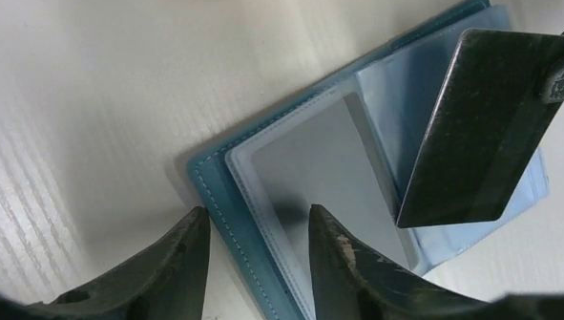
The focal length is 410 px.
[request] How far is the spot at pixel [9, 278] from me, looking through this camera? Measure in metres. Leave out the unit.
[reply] 0.127
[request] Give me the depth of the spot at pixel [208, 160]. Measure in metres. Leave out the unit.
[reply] 0.148
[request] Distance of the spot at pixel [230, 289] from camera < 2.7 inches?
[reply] no
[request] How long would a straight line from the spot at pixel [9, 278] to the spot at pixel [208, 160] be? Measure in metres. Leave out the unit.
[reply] 0.075
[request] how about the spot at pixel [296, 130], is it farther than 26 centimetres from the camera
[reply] no
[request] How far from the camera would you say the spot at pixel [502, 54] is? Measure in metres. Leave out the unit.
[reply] 0.146
